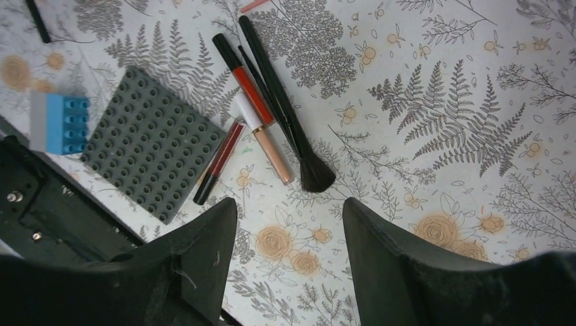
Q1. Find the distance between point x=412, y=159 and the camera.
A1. 296 mm

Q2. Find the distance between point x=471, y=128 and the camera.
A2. 284 mm

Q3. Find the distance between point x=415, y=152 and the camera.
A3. 294 mm

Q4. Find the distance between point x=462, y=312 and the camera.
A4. 51 mm

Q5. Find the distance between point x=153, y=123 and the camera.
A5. 313 mm

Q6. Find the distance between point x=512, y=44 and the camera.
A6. 267 mm

